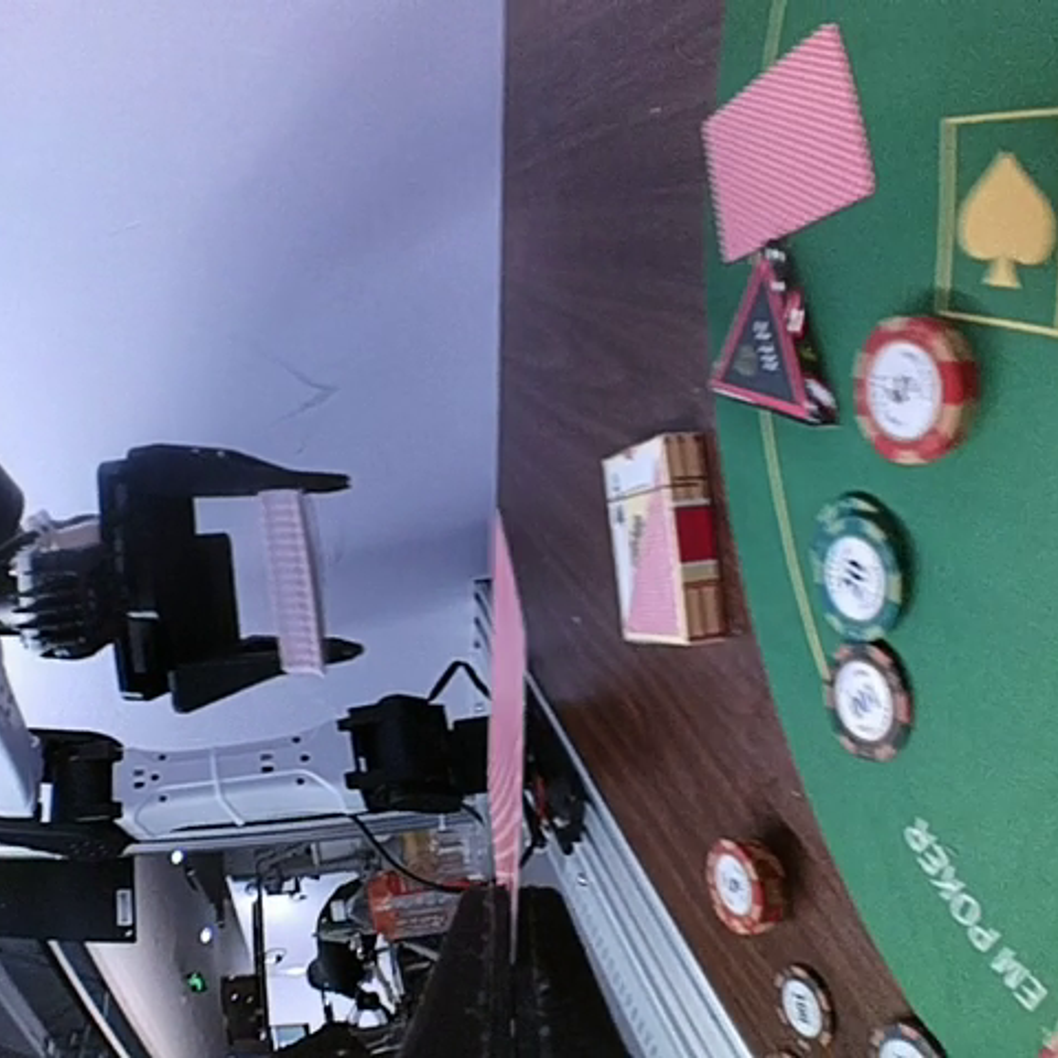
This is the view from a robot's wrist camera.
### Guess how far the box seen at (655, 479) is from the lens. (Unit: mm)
321 mm

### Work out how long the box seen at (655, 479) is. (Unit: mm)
90 mm

